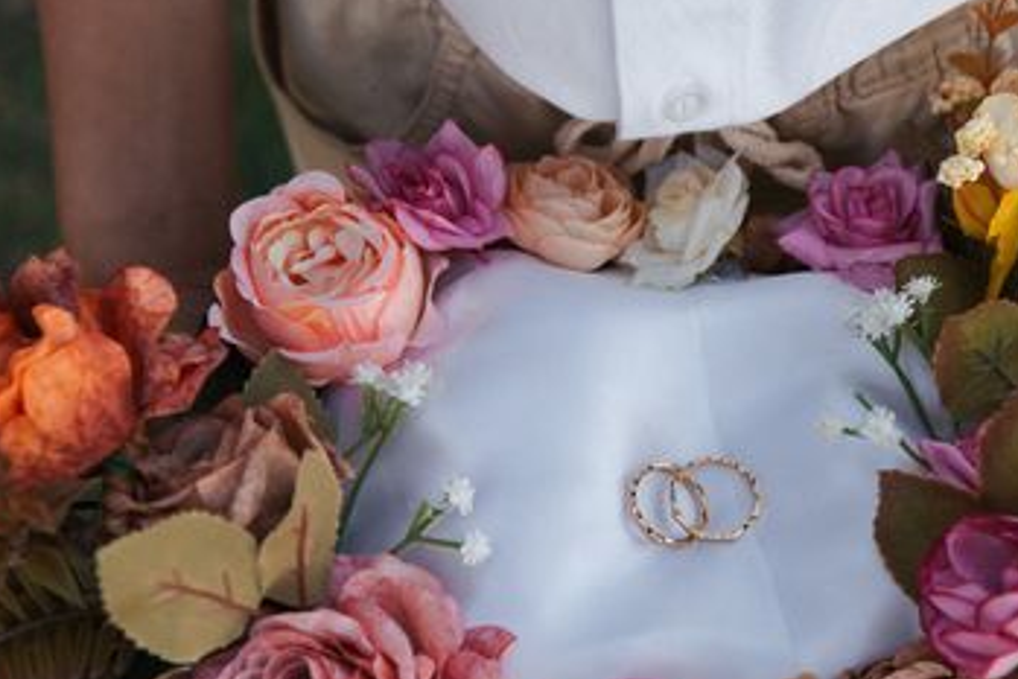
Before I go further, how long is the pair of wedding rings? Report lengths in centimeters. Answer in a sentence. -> Physically, the pair of wedding rings is about 3.4 cm in length.
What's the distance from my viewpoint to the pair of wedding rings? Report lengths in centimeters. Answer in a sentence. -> The camera sees the pair of wedding rings at a depth of 70.2 cm.
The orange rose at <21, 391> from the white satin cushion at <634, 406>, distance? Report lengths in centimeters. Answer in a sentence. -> The vector from the orange rose at <21, 391> to the white satin cushion at <634, 406> has a length of 15.3 cm.
